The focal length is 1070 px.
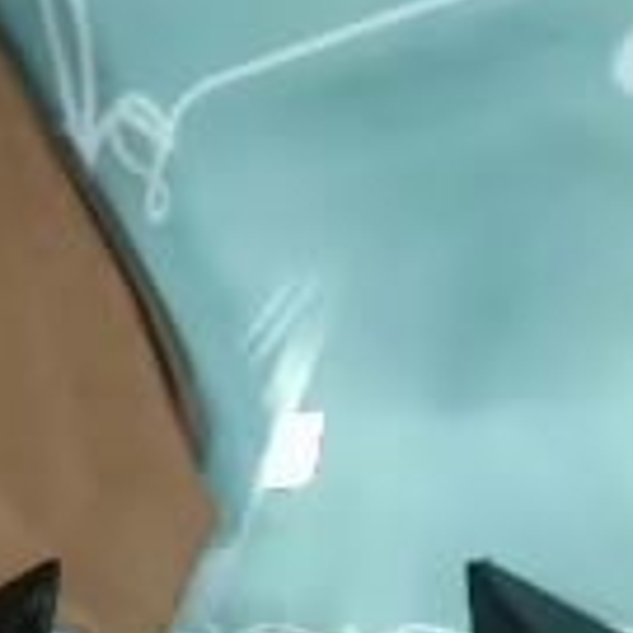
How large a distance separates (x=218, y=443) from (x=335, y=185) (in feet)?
0.234

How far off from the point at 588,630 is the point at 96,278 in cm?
11.1

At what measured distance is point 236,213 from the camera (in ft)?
0.621

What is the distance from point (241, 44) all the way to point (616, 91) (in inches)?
2.25

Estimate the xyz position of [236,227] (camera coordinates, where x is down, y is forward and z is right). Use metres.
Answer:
(-0.016, 0.191, -0.014)

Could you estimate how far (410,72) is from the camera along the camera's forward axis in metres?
0.164

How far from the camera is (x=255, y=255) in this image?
0.193 meters

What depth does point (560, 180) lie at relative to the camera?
6.48 inches

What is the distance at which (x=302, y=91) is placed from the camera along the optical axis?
0.564ft

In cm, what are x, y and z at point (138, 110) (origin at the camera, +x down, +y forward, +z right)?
(-3.5, 18.4, -3.0)

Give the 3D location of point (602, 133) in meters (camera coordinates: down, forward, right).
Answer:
(-0.026, 0.159, 0.041)

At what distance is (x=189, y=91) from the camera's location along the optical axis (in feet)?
0.587

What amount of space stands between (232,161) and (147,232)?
0.081 feet

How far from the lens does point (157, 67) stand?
0.179 m

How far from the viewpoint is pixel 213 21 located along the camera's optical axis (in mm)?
171

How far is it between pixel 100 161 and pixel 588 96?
85 millimetres

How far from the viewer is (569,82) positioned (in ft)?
0.512
